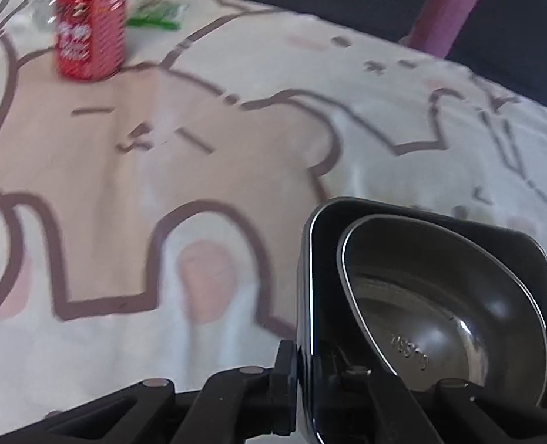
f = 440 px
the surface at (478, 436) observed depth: 6.4 cm.
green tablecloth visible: False.
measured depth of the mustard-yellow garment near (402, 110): Not in this picture.
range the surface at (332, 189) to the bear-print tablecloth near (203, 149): 10.9 cm.
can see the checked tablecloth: False.
